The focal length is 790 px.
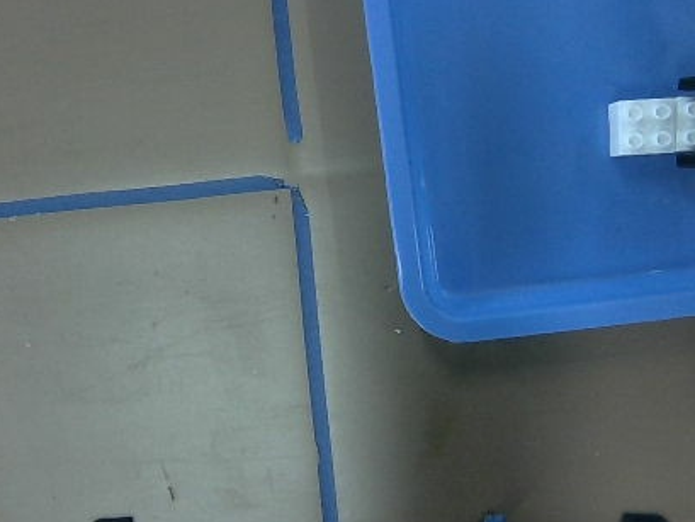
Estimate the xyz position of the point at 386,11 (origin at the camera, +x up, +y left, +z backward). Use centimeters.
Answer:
(14.5, -2.3, -45.2)

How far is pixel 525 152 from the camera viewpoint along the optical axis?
48.7 cm

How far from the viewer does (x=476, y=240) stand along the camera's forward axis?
1.617ft

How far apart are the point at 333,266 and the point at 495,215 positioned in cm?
10.6

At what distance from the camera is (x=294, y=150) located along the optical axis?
1.618 ft

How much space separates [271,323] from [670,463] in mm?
266

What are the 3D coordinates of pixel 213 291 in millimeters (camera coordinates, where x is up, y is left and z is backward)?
(-20, 86, -503)

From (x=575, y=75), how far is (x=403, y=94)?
0.355 feet

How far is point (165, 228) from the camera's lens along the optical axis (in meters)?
0.50

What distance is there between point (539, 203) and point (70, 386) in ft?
1.06

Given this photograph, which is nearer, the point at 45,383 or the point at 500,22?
the point at 500,22

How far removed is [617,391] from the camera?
0.50 meters

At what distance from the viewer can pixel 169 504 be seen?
0.52m

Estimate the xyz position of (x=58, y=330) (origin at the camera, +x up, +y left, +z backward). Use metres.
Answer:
(-0.046, 0.189, -0.509)

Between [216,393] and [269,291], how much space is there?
0.247ft

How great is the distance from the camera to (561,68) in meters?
0.48

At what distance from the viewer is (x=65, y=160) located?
1.638ft

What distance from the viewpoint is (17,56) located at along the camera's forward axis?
19.46 inches

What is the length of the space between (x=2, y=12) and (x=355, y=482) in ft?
1.24

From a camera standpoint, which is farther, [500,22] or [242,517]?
[242,517]
